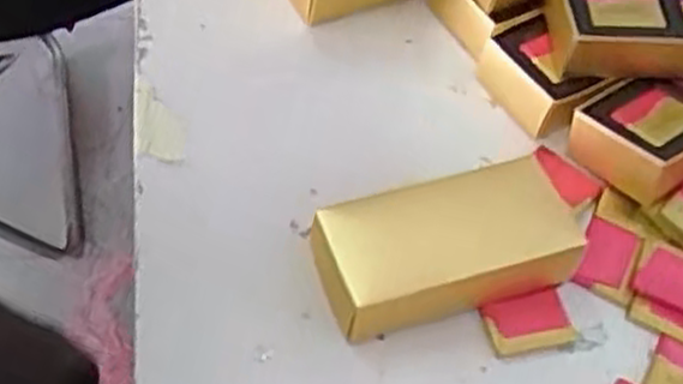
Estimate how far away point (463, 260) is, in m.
0.41
